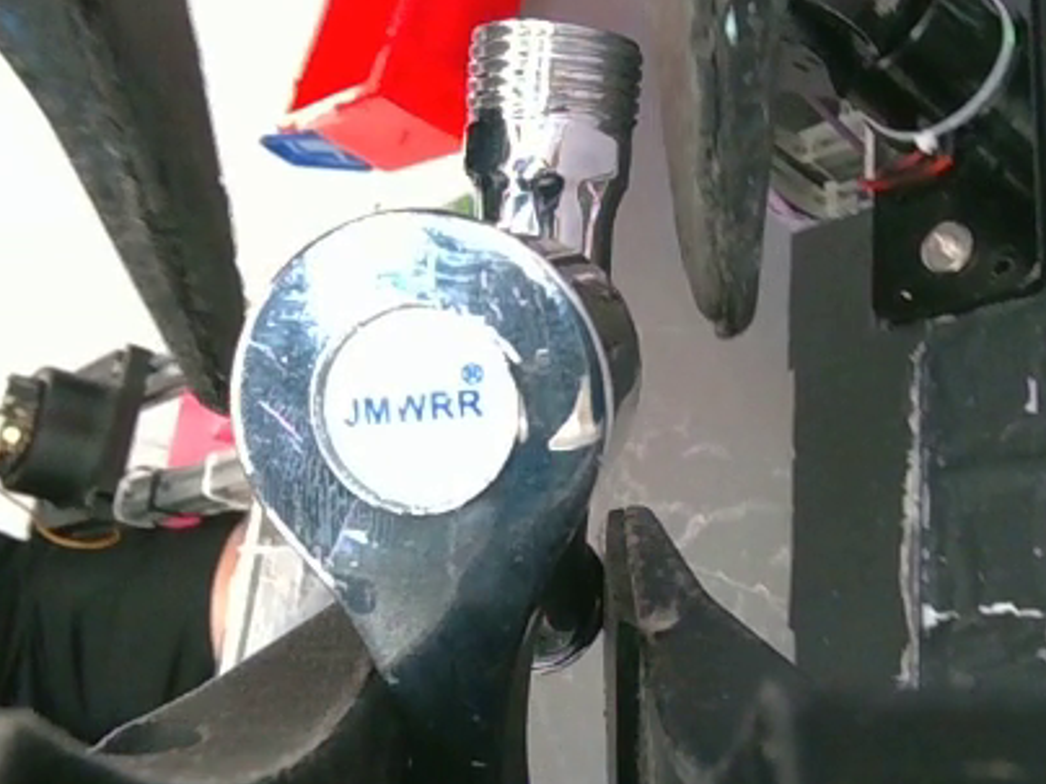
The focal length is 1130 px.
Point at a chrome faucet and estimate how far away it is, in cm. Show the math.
Position in the image: (550, 71)
Edges: (466, 132), (631, 152)
Apparent size = sqrt((631 - 466)^2 + (152 - 132)^2) = 166 px
Physical size ≈ 1.8 cm
Distance from the camera = focal length * physical size / apparent size = 1130 * 1.8 / 166 = 12.3 cm
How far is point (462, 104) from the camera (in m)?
0.684
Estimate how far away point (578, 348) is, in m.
0.083
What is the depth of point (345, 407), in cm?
8.4
